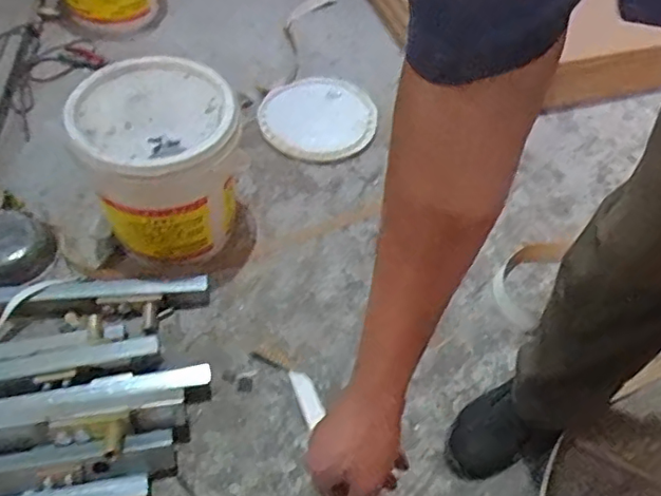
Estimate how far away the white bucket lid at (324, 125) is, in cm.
142.4
